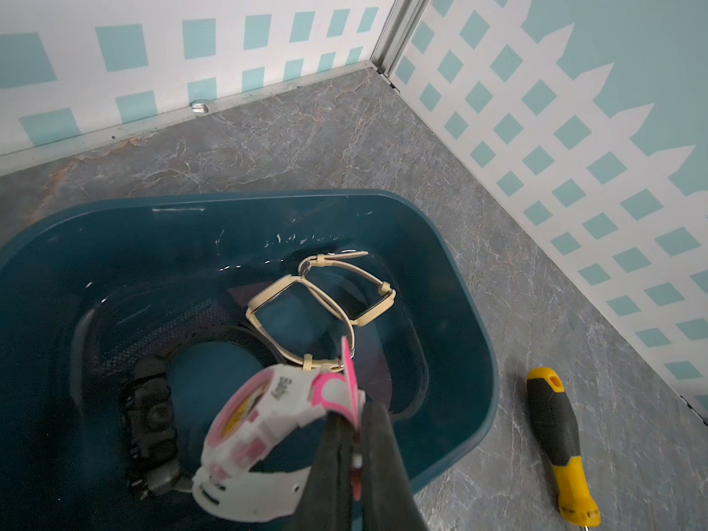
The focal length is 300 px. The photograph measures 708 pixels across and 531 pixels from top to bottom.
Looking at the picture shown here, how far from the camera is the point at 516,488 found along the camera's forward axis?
0.241m

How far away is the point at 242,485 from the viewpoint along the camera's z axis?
11.9cm

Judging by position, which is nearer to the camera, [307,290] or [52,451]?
[52,451]

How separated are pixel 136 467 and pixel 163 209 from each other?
115 millimetres

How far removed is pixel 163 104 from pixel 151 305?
179 mm

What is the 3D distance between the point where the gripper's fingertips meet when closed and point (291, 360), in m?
0.108

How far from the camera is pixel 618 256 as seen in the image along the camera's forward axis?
424mm

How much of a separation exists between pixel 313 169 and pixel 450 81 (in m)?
0.304

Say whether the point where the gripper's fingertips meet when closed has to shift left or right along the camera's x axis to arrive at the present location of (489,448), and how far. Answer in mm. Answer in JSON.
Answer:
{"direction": "right", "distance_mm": 110}

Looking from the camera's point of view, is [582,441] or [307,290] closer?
[307,290]

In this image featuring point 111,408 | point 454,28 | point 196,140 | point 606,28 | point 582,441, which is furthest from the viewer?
point 454,28

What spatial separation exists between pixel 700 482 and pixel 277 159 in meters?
0.567

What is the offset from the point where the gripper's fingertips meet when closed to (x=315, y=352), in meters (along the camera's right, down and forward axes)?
(-0.028, 0.010, 0.119)

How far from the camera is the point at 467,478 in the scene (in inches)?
8.99

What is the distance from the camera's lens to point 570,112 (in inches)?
14.86

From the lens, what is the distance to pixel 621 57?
326mm

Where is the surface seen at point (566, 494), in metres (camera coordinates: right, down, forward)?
(0.170, 0.172, 0.242)

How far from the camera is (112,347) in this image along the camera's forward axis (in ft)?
0.547

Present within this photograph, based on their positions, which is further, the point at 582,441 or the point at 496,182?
the point at 496,182

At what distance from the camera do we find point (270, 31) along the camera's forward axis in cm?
28.4

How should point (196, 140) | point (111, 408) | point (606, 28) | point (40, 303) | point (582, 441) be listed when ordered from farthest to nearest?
point (606, 28)
point (582, 441)
point (196, 140)
point (111, 408)
point (40, 303)

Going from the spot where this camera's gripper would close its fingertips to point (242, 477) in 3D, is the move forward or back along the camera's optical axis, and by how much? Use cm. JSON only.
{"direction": "forward", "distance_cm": 2.2}

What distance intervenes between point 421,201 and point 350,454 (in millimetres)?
299

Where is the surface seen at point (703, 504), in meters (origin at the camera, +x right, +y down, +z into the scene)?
(0.378, 0.242, 0.327)

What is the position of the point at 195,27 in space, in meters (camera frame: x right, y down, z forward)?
(-0.127, -0.178, 0.232)

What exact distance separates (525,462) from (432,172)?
0.972ft

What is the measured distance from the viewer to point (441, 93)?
0.467m
